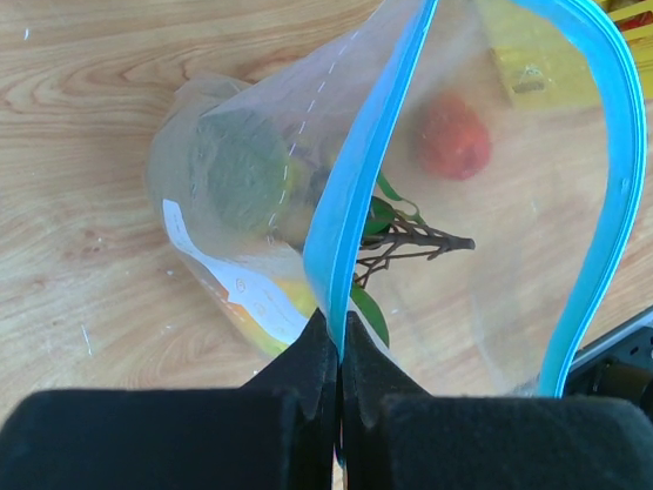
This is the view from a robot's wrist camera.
[request] For pixel [495, 226] and pixel [59, 66], which is farther from the camera? Format: JSON
[reply] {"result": "pixel [495, 226]"}
[request] For pixel [182, 87] and pixel [473, 363], which is farther from the camera? Format: JSON
[reply] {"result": "pixel [473, 363]"}
[request] Quick one: depth of pixel [132, 214] in cm? A rough figure will do. Format: JSON
[reply] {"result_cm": 32}
[request] Work out how far pixel [2, 182] is from the camera's viewpoint. (in cm) A rough figure will do. Format: JSON
[reply] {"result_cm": 29}
[request] Depth estimate for pixel [122, 327], please. (in cm) A rough figure will do. Format: JSON
[reply] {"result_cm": 32}
[request] Pixel [59, 66] to pixel [473, 363], how far in cm? A rough figure will do. Format: JSON
[reply] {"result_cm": 42}
